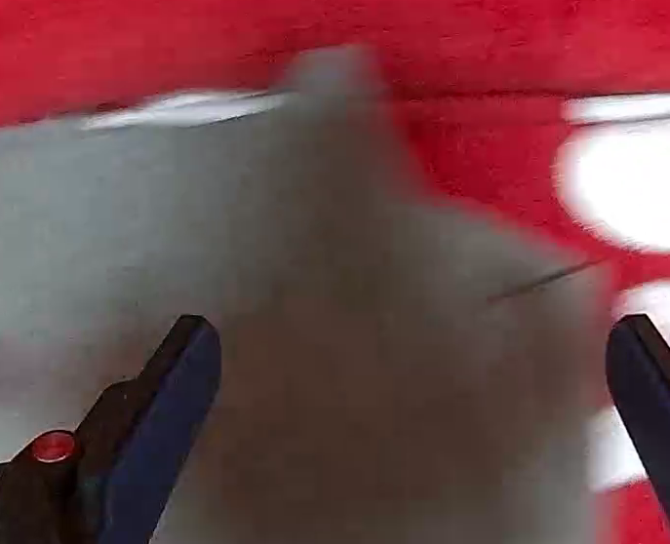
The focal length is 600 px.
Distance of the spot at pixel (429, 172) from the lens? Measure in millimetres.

The camera is 194 millimetres from the spot at pixel (429, 172).

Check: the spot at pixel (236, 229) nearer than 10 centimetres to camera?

No

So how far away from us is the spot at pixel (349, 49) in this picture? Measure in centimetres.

17.6 centimetres or so.

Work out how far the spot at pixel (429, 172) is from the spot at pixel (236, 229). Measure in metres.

About 0.065 metres, straight-line.

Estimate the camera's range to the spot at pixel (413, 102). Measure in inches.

That's 7.9 inches.

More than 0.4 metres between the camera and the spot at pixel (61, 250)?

No

